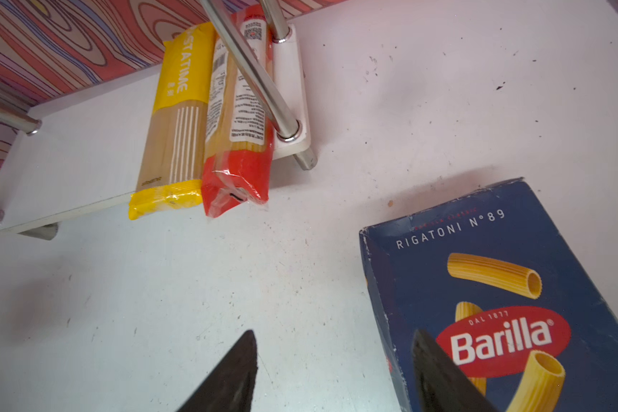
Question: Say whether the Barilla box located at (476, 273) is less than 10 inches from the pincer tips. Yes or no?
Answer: Yes

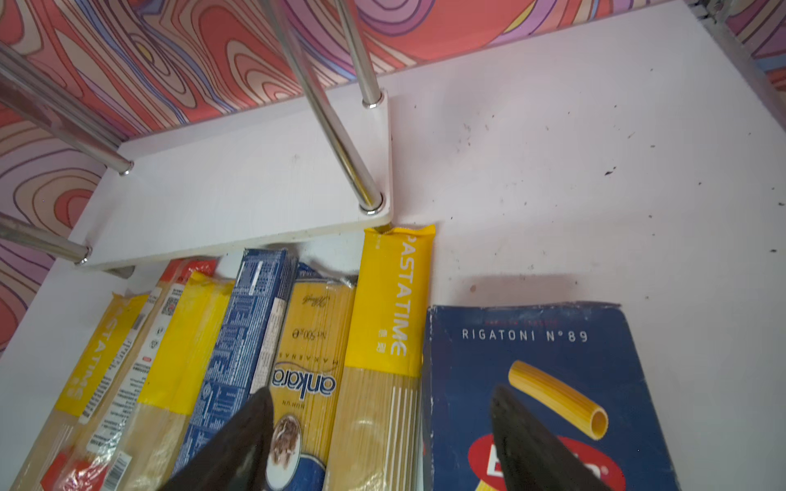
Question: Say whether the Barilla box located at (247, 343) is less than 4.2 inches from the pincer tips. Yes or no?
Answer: No

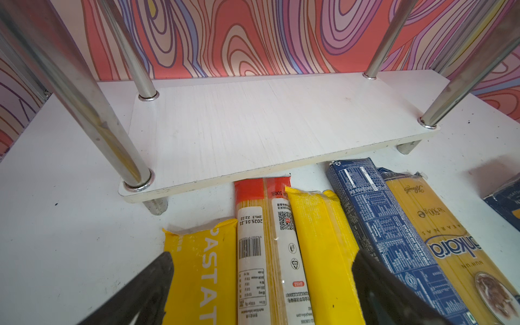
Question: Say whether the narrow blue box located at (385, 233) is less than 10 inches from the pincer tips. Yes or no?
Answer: Yes

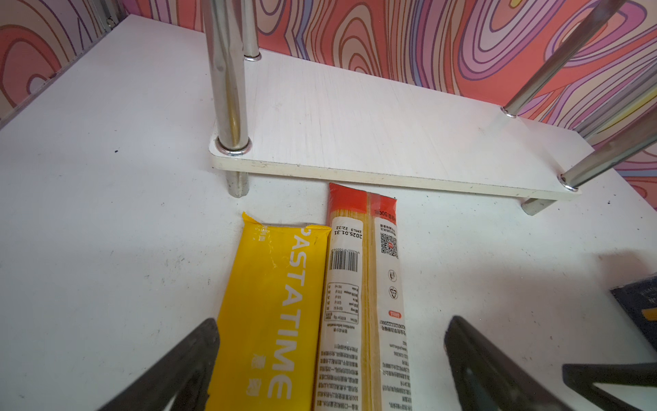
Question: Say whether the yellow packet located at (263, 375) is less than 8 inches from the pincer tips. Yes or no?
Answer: Yes

